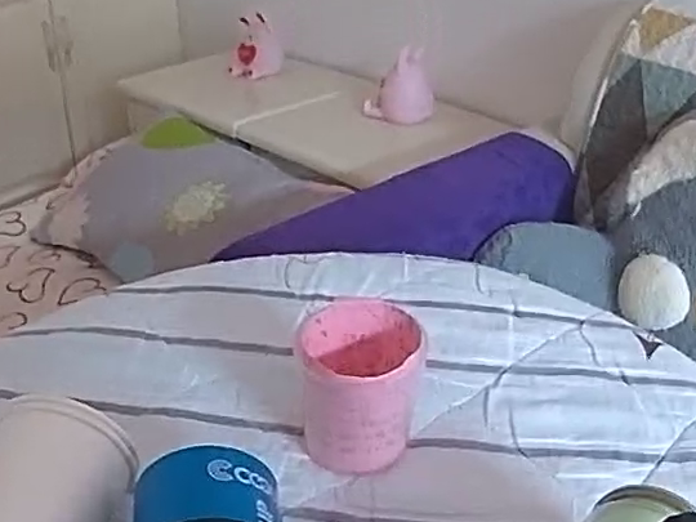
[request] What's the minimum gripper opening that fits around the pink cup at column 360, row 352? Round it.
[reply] roughly 6 cm
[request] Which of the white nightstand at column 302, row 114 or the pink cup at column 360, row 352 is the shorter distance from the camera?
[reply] the pink cup
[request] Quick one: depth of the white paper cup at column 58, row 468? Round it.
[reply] roughly 34 cm
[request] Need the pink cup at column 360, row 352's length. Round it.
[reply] roughly 9 cm
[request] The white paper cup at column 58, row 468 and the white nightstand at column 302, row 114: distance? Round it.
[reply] roughly 132 cm
